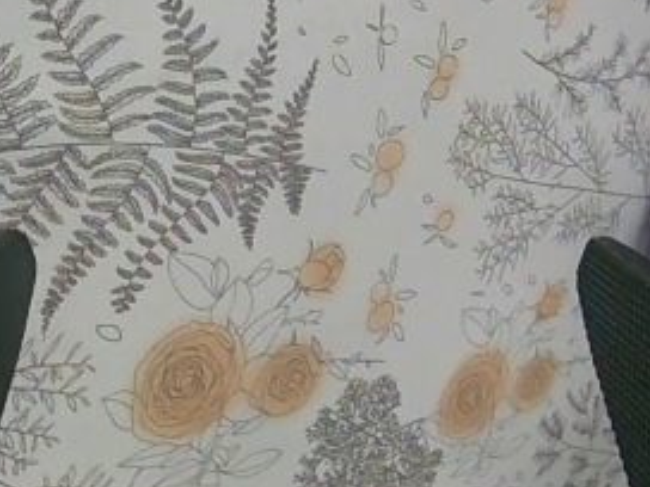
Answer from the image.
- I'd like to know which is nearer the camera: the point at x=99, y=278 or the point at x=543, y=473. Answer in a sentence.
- The point at x=99, y=278 is closer to the camera.
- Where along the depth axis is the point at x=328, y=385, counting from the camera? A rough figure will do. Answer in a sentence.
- I'd estimate 33 cm.
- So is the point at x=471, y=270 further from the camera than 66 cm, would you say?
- no
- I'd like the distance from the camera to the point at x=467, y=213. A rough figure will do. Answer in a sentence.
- That's 35 cm.
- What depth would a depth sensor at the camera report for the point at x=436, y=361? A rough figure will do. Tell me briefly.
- 37 cm from the camera.
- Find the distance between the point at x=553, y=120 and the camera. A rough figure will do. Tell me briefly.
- 37 cm, roughly.
